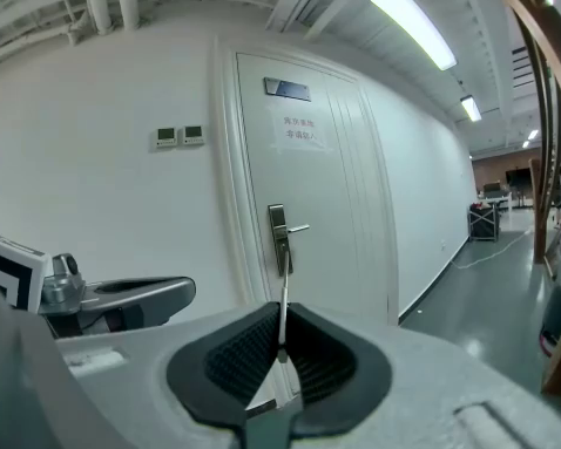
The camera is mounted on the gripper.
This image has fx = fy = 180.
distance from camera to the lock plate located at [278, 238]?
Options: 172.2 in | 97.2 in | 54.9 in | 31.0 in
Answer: 31.0 in
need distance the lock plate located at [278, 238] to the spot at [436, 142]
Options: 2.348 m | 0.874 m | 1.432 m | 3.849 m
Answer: 2.348 m
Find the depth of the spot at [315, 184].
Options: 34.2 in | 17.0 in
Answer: 34.2 in
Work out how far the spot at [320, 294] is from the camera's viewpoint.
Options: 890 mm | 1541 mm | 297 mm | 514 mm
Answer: 890 mm
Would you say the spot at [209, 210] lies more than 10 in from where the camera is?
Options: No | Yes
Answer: Yes
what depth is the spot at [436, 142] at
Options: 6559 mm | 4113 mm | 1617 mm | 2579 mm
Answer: 1617 mm
